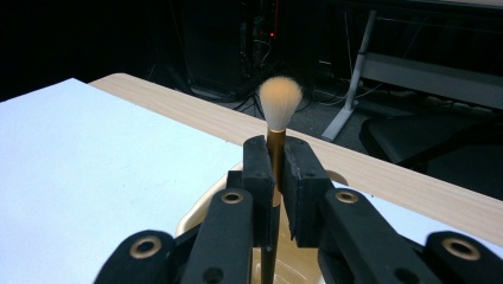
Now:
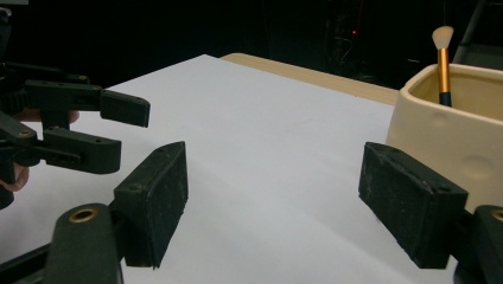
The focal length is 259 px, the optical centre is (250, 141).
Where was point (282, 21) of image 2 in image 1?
[196, 24]
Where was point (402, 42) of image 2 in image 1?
[315, 45]
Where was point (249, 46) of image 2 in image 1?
[161, 50]
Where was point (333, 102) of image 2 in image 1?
[200, 151]
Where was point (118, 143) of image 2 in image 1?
moved
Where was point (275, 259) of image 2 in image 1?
out of view
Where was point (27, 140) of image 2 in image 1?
moved
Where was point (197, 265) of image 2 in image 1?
out of view
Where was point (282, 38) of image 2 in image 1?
[197, 41]
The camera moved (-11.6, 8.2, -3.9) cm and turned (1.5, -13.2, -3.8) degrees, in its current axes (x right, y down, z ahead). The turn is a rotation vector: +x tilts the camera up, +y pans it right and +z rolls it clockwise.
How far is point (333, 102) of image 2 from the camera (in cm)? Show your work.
Match in image 1: (200, 151)
Lens distortion: small
Without the rotation = (200, 151) rotated by (-1.5, 13.2, 3.8) degrees = (259, 156)
Parallax in x = 259 − 333 = -74 px
Pixels from centre = 259 − 250 = 9 px
Depth = (focal length × move right − pixels from centre × move ahead) / parallax = (259 × (-11.6) − 9 × (-3.9)) / (-74) = (-3004.4 − (-35.1)) / (-74) = -2969.3 / (-74) = 40.1 cm
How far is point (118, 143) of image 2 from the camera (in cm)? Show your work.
Match in image 1: it moved, so can't triangulate
Depth ≈ 15.3 cm
